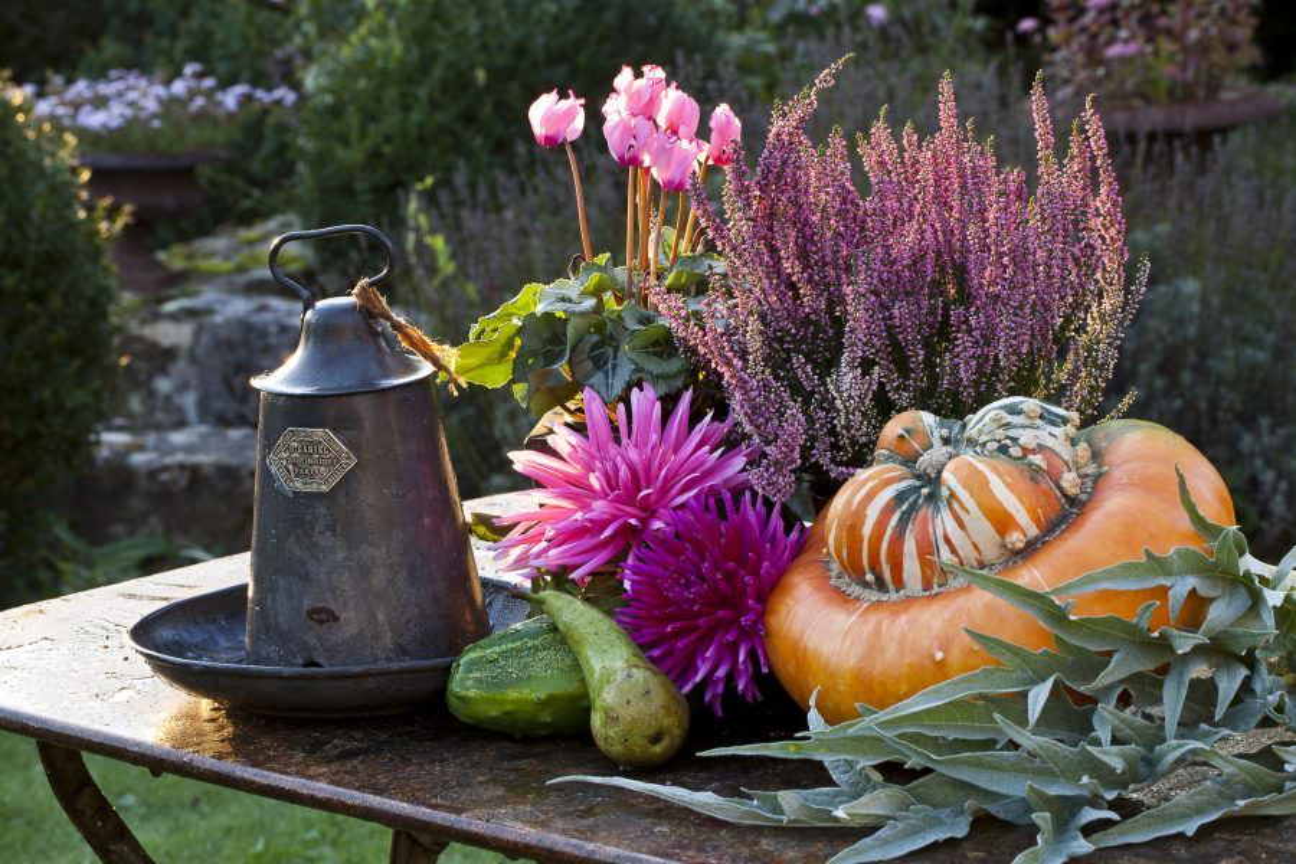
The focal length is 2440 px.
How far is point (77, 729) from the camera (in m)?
1.507
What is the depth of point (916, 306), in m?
1.520
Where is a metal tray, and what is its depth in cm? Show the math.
Pixel: (282, 690)
Edge pixels: (130, 644), (522, 618)
Size in the image = √((522 − 130)² + (644 − 618)²) = 393 px
True size ≈ 24.1 cm
Distance from the camera = focal length × true size / size in the image = 2440 × 24.1 / 393 = 149.6 cm
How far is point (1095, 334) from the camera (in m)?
1.534
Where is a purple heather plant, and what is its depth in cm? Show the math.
Pixel: (903, 282)
Edge pixels: (683, 343), (1123, 222)
Size in the image = √((1123 − 683)² + (343 − 222)²) = 456 px
True size ≈ 28.7 cm
Distance from the camera = focal length × true size / size in the image = 2440 × 28.7 / 456 = 153.6 cm
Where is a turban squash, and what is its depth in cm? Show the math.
Pixel: (981, 523)
Edge pixels: (769, 640), (1188, 445)
Size in the image = √((1188 − 769)² + (640 − 445)²) = 462 px
True size ≈ 26.8 cm
Distance from the camera = focal length × true size / size in the image = 2440 × 26.8 / 462 = 141.5 cm
